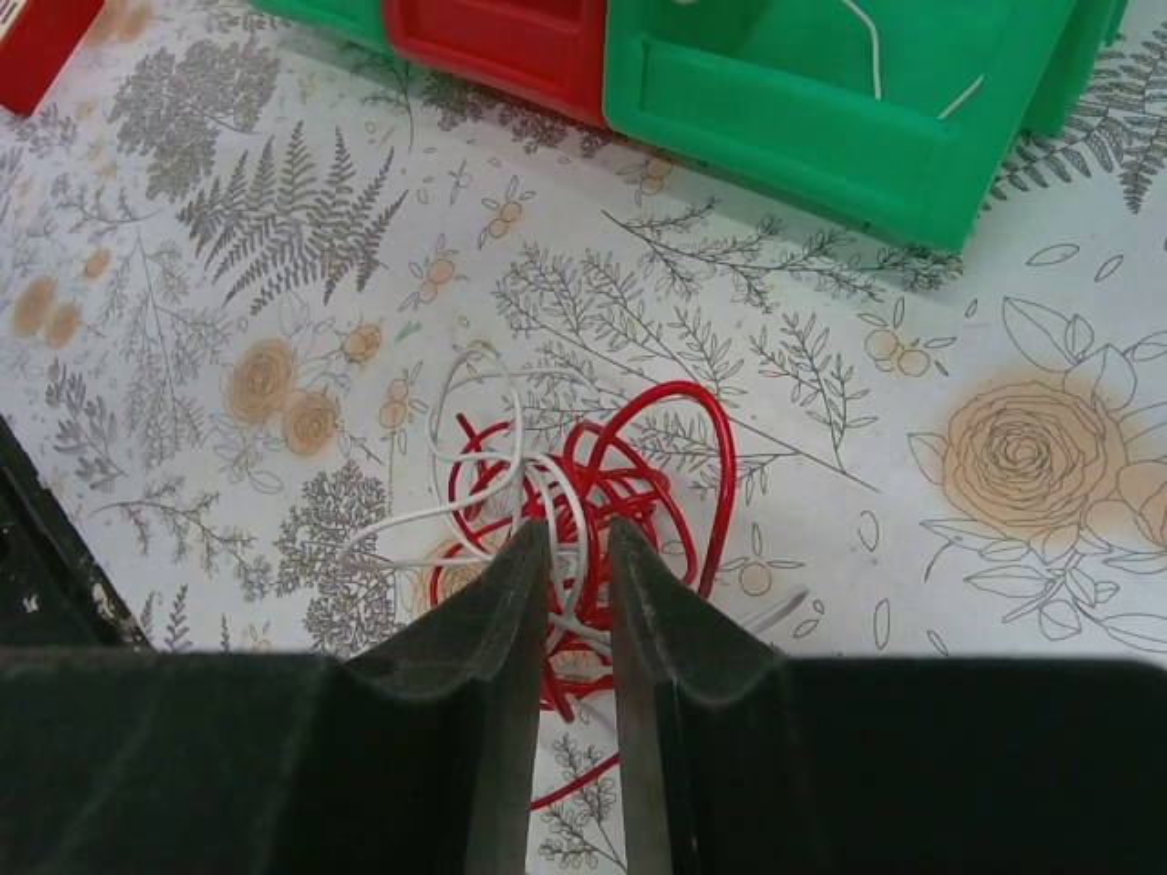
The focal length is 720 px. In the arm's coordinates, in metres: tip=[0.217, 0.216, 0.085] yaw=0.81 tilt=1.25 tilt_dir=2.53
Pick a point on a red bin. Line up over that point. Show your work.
Red bin: pixel (537, 50)
Where the gripper would land: (682, 586)
Error right in the picture ≈ -0.028 m
Error up in the picture ≈ 0.175 m
Picture right, in the arm's axes = (cos(yaw), sin(yaw)) = (cos(0.81), sin(0.81)) = (0.689, 0.724)
Picture up, in the arm's axes = (-sin(yaw), cos(yaw)) = (-0.724, 0.689)
Move = error right * picture right + error up * picture up = -0.028 * (0.689, 0.724) + 0.175 * (-0.724, 0.689) = (-0.146, 0.100) m
Target = tip + move = (0.217, 0.216) + (-0.146, 0.100) = (0.071, 0.316) m
Distance to move = sqrt((-0.146)^2 + 0.100^2) = 0.177 m
Lined up already (within 0.02 m)? 0.177 >= 0.02, so no
